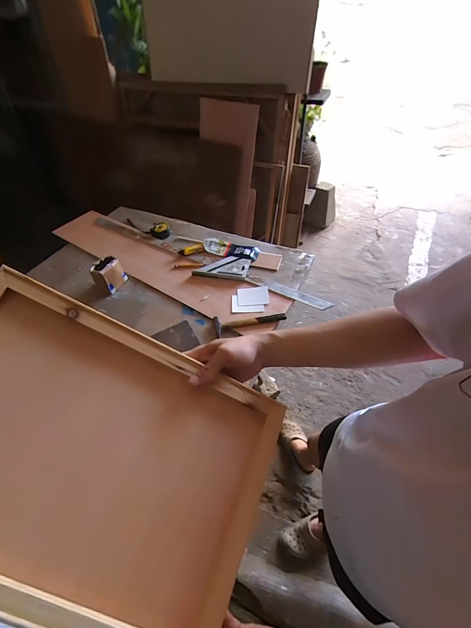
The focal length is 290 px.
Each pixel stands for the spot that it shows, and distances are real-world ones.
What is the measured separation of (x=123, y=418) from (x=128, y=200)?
1.93 meters

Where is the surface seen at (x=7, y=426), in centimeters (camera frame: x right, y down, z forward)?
(-26.3, 12.9, 33.3)

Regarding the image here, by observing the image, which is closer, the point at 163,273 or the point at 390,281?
the point at 163,273

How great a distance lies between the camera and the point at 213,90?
5.830 ft

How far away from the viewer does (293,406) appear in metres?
1.45

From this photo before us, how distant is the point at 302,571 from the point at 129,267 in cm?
125.5

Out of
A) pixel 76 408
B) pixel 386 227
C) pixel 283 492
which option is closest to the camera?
pixel 76 408

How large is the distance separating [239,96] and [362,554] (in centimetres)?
203.0

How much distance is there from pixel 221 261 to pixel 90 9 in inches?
68.12

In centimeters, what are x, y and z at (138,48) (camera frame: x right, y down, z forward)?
(-64.9, -178.4, 193.6)

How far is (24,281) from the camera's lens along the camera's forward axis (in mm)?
363

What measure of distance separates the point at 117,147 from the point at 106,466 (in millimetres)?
1772

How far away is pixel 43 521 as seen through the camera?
0.971 feet

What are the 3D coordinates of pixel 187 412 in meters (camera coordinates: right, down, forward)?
(-0.064, 0.132, 0.386)

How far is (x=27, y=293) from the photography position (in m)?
0.36

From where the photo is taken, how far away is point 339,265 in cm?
209.3

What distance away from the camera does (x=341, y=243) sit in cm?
222.7

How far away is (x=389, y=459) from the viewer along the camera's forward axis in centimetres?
35.6

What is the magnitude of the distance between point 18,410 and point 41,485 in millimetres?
91

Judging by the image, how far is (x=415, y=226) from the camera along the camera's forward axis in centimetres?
236.5

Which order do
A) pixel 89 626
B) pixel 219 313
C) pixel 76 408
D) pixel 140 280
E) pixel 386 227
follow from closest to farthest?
pixel 89 626 < pixel 76 408 < pixel 219 313 < pixel 140 280 < pixel 386 227

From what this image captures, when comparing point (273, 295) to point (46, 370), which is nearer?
point (46, 370)

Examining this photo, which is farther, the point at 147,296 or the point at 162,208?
the point at 162,208
